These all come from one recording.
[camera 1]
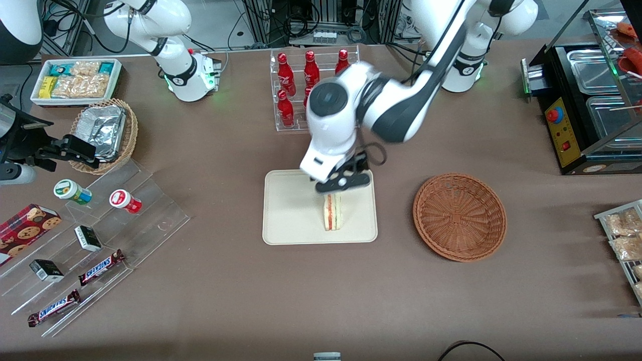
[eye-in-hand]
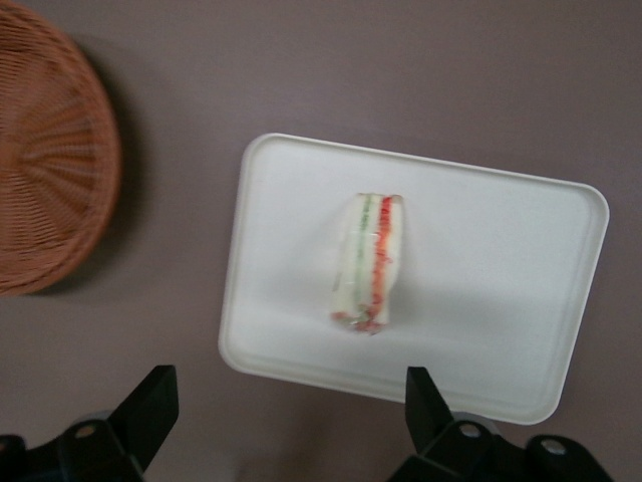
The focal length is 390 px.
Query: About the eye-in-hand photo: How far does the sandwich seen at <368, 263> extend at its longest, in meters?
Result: 0.147
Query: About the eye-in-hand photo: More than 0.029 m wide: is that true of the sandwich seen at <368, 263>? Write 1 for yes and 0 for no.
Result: 1
